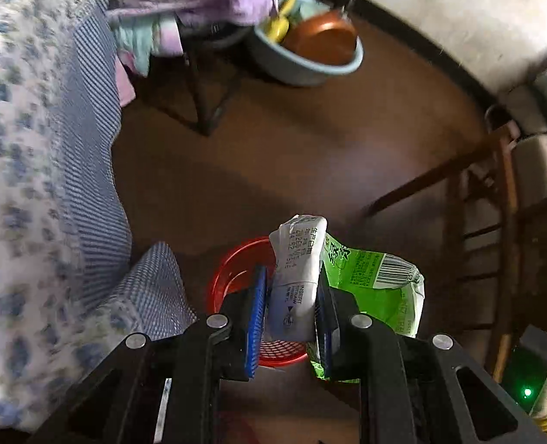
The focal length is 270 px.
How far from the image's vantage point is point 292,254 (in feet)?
0.383

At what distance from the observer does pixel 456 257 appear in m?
0.378

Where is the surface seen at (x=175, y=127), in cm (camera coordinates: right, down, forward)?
(-25.2, -23.4, 61.4)

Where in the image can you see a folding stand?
(202, 99)

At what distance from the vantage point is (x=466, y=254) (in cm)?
36.6

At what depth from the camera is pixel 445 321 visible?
339 millimetres

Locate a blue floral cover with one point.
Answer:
(7,143)

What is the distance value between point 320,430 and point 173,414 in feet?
2.277

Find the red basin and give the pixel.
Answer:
(234, 271)

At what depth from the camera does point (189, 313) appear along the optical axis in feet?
1.305

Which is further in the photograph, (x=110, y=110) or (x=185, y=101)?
(x=185, y=101)

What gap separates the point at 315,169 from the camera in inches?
27.25

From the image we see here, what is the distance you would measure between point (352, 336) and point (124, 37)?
0.510 m

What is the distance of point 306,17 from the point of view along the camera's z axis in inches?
23.59

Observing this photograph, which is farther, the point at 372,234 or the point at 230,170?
the point at 372,234

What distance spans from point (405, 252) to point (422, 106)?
0.661 meters

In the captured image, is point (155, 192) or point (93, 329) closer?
point (93, 329)

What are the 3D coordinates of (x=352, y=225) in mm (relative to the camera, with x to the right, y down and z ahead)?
(207, 10, 683)

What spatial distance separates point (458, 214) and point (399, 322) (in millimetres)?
405

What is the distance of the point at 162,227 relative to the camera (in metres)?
0.553
